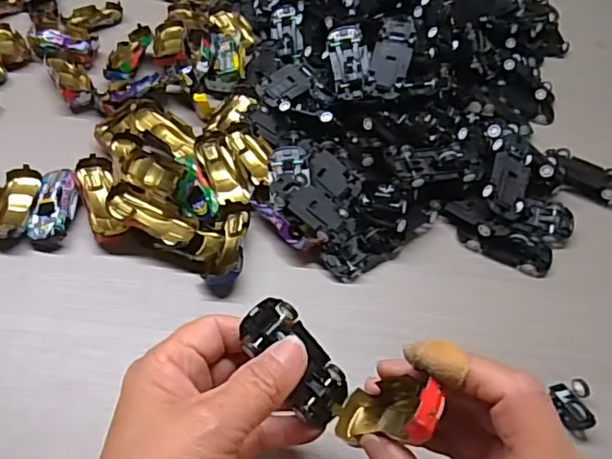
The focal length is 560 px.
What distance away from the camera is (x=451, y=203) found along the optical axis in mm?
435

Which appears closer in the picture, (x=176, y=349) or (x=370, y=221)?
(x=176, y=349)

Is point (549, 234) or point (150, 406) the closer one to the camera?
point (150, 406)

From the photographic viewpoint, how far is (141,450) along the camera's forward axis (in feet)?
0.698

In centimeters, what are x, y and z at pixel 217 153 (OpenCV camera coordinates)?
(-7.0, -6.0, 43.1)

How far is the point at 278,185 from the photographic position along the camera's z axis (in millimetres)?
398

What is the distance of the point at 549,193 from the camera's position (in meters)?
0.467

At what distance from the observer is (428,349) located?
0.238 meters

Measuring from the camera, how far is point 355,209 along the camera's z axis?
1.357 ft

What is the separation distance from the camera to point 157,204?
384mm

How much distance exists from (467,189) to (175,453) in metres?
0.306

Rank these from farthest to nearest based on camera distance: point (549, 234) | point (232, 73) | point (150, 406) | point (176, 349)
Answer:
point (232, 73), point (549, 234), point (176, 349), point (150, 406)

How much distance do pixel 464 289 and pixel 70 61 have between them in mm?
380

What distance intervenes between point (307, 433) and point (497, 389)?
0.324ft

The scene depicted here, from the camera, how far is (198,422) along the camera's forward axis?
0.219 metres

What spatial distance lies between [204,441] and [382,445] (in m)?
0.075

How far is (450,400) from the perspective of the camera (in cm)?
26.4

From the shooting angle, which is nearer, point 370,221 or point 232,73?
point 370,221

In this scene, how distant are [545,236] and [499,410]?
24.8 centimetres

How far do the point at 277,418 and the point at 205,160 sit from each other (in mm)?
217

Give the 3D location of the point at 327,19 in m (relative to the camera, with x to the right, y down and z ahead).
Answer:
(0.018, -0.181, 0.478)

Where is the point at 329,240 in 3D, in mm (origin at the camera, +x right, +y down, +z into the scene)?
(15, 7, 388)

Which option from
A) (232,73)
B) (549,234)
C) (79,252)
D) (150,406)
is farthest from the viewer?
(232,73)
